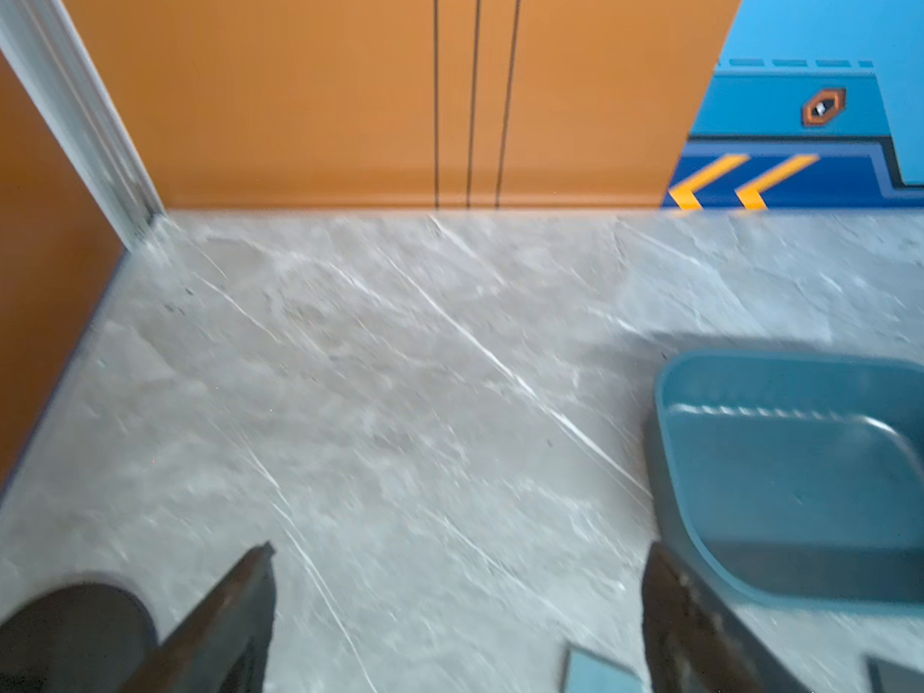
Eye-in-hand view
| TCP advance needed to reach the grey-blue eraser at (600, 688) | 107 mm |
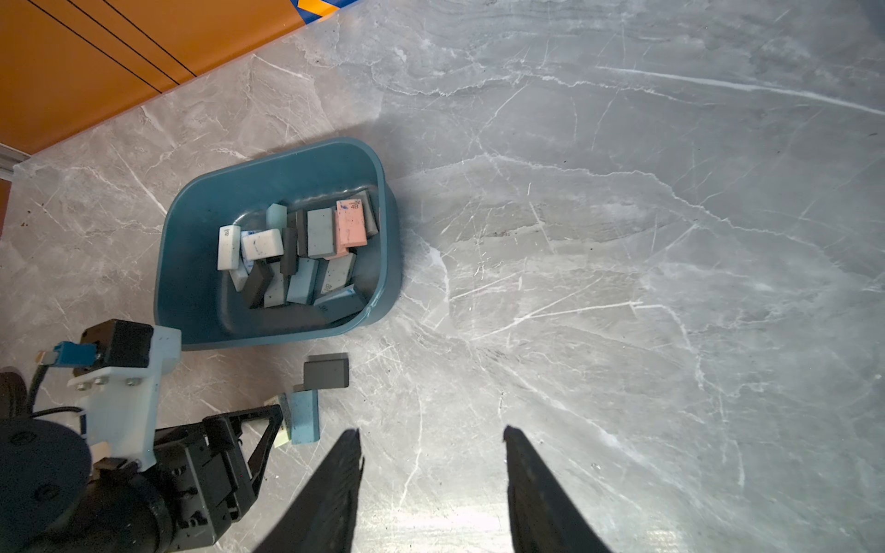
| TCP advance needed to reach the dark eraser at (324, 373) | 163 mm |
